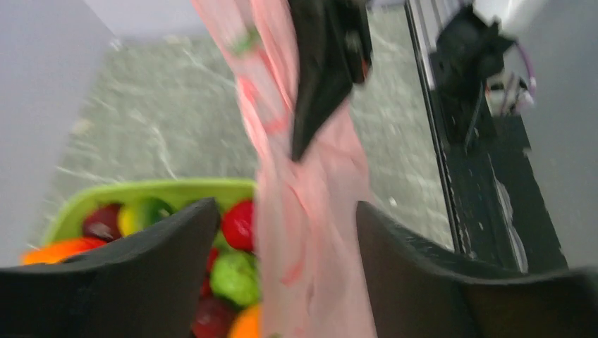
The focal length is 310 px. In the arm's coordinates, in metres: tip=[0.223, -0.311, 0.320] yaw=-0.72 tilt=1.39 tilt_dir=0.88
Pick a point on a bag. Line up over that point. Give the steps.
Bag: pixel (242, 22)
Going straight down, the gripper lands at: (337, 288)
Error right in the picture ≈ -0.024 m
Error up in the picture ≈ 0.111 m
Picture right, in the arm's axes = (cos(yaw), sin(yaw)) = (cos(-0.72), sin(-0.72)) = (0.752, -0.659)
Picture up, in the arm's axes = (-sin(yaw), cos(yaw)) = (0.659, 0.752)
Move = error right * picture right + error up * picture up = -0.024 * (0.752, -0.659) + 0.111 * (0.659, 0.752) = (0.055, 0.099) m
Target = tip + move = (0.223, -0.311) + (0.055, 0.099) = (0.278, -0.212) m
Distance to move = sqrt(0.055^2 + 0.099^2) = 0.113 m
Lined up to begin with (within 0.02 m)? 0.113 >= 0.02, so no
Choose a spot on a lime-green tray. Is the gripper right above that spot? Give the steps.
Lime-green tray: pixel (179, 193)
Going straight down, the gripper lands at: (337, 288)
Error right in the picture ≈ -0.227 m
Error up in the picture ≈ 0.132 m
Picture right, in the arm's axes = (cos(yaw), sin(yaw)) = (cos(-0.72), sin(-0.72)) = (0.752, -0.659)
Picture up, in the arm's axes = (-sin(yaw), cos(yaw)) = (0.659, 0.752)
Move = error right * picture right + error up * picture up = -0.227 * (0.752, -0.659) + 0.132 * (0.659, 0.752) = (-0.084, 0.249) m
Target = tip + move = (0.223, -0.311) + (-0.084, 0.249) = (0.139, -0.062) m
Distance to move = sqrt((-0.084)^2 + 0.249^2) = 0.263 m
Lined up (within 0.02 m)? 0.263 >= 0.02, so no
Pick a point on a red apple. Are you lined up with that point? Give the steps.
Red apple: pixel (100, 223)
Going straight down, the gripper lands at: (337, 288)
Error right in the picture ≈ -0.332 m
Error up in the picture ≈ 0.084 m
Picture right, in the arm's axes = (cos(yaw), sin(yaw)) = (cos(-0.72), sin(-0.72)) = (0.752, -0.659)
Picture up, in the arm's axes = (-sin(yaw), cos(yaw)) = (0.659, 0.752)
Move = error right * picture right + error up * picture up = -0.332 * (0.752, -0.659) + 0.084 * (0.659, 0.752) = (-0.194, 0.282) m
Target = tip + move = (0.223, -0.311) + (-0.194, 0.282) = (0.029, -0.029) m
Distance to move = sqrt((-0.194)^2 + 0.282^2) = 0.342 m
Lined up (within 0.02 m)? 0.342 >= 0.02, so no
